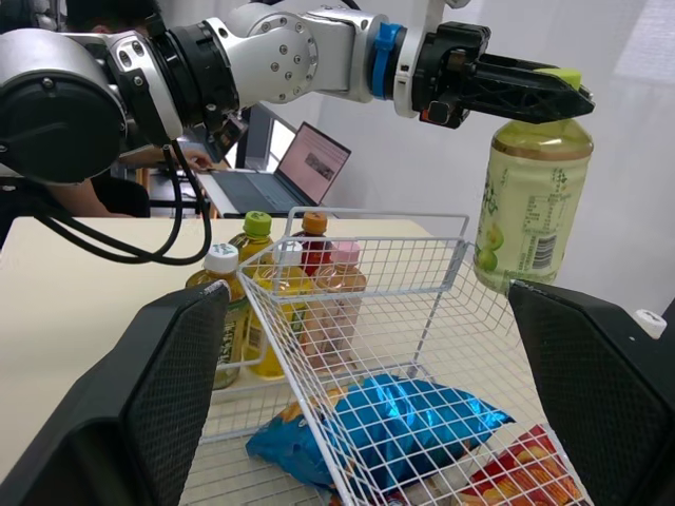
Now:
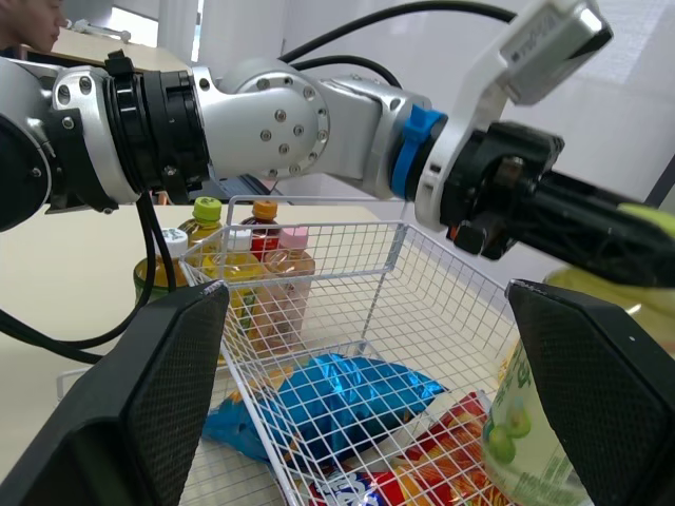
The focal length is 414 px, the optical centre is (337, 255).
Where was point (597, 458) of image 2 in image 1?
on the gripper
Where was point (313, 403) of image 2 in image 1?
[374, 426]
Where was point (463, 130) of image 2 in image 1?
moved
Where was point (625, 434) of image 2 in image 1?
on the gripper
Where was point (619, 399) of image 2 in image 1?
on the gripper
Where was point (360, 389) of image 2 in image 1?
[423, 414]
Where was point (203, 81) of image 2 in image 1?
moved
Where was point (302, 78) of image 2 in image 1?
moved
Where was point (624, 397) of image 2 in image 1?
on the gripper
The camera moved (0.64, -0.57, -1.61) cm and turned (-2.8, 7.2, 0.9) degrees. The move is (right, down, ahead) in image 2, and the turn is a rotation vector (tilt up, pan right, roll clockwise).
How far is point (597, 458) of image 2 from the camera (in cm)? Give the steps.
Match in image 1: it moves with the camera, so can't triangulate
Depth ≈ 7.0 cm
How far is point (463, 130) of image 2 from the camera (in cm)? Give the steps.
Match in image 1: it moved, so can't triangulate
Depth ≈ 18.5 cm
